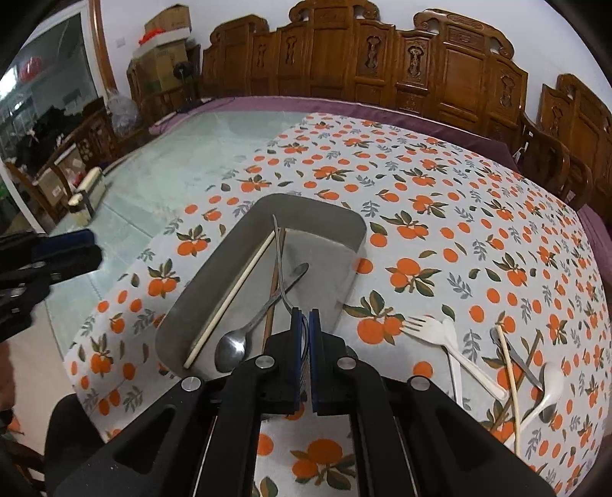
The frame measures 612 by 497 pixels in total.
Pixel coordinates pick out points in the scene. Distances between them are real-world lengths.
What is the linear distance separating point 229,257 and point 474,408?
0.288 meters

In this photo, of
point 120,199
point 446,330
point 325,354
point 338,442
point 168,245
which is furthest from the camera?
point 120,199

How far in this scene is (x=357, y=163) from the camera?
388 millimetres

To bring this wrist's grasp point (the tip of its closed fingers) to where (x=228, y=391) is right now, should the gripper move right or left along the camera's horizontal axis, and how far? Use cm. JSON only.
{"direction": "left", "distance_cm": 2.4}

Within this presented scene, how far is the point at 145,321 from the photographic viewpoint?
0.732ft

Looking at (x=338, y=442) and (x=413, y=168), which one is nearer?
(x=338, y=442)

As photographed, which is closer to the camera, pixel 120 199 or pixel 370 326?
pixel 370 326

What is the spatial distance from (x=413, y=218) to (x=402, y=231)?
0.119 ft

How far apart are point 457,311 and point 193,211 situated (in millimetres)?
384

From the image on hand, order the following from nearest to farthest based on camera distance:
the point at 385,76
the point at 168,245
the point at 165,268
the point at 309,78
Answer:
the point at 165,268
the point at 168,245
the point at 385,76
the point at 309,78

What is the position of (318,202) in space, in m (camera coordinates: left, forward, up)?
(-0.015, 0.244, 0.059)

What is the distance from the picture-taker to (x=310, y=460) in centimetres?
13.9

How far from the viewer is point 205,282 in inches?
8.14

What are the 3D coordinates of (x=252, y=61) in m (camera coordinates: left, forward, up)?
(0.339, 1.105, 1.275)

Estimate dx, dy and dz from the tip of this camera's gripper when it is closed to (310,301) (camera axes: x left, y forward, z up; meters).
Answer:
(-0.005, 0.101, -0.006)

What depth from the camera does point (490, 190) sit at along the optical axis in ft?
1.107

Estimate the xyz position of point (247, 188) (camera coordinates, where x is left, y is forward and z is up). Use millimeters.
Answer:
(91, 355, 111)

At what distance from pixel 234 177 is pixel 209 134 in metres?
0.310

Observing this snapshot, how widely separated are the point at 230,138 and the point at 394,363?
1.901 feet

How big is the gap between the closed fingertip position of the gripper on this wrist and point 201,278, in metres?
0.120

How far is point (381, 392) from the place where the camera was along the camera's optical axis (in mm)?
61

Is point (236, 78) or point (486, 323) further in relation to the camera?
point (236, 78)

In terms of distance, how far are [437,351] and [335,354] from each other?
0.160 meters

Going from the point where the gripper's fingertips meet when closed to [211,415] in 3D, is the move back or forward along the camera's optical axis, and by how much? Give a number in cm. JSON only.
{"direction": "back", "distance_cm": 6.7}

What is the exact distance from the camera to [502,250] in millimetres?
251

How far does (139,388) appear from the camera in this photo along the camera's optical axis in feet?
0.570

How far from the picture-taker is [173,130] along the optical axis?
655mm
